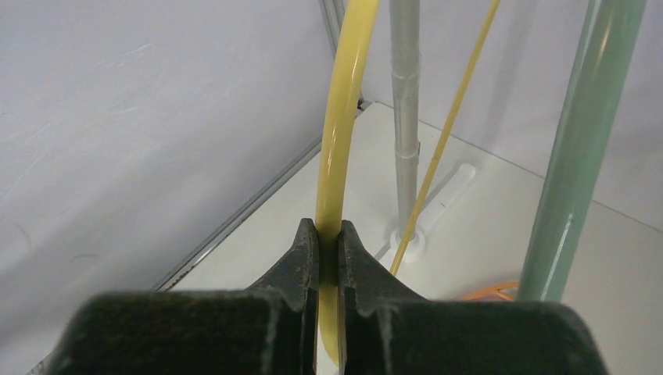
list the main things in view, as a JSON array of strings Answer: ["black gripper fingers", "yellow tube-like piece", "grey upright post", "greenish tube-like piece", "thin yellow strip", "orange curved piece", "white surface", "grey walls"]
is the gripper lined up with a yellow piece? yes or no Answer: yes, it's between the fingers
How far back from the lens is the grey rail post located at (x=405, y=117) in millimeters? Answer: approximately 304 mm
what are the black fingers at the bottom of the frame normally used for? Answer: They're used to grasp and hold objects.
